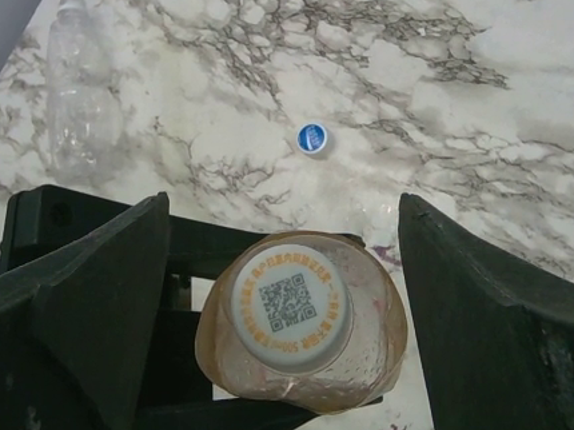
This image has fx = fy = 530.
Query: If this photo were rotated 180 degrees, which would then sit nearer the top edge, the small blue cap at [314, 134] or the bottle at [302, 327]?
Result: the bottle
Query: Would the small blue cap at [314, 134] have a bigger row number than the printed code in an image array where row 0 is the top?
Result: no
